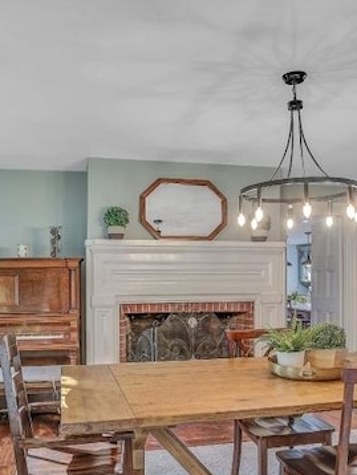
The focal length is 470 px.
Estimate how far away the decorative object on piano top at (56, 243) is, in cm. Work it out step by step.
Opposite edges: (55, 225), (55, 257)
Actual size ~ 32.7 cm
Apparent size = 257 - 225 = 32 px
Depth = focal length * actual size / apparent size = 470 * 32.7 / 32 = 480.3 cm
